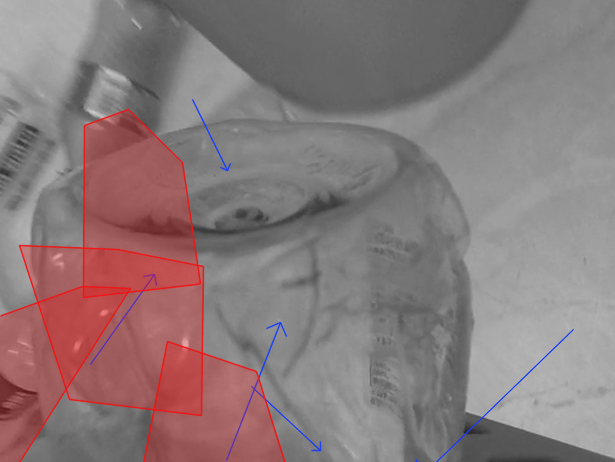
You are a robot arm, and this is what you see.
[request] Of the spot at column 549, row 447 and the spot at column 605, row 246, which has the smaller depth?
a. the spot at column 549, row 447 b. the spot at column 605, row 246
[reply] a
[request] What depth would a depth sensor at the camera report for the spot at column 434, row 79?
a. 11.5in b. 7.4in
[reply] a
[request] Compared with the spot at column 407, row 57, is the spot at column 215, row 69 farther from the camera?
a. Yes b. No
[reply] a
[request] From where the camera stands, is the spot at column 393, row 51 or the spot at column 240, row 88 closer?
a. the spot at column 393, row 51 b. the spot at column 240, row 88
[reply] a
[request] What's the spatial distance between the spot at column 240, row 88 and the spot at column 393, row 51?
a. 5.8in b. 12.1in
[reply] a
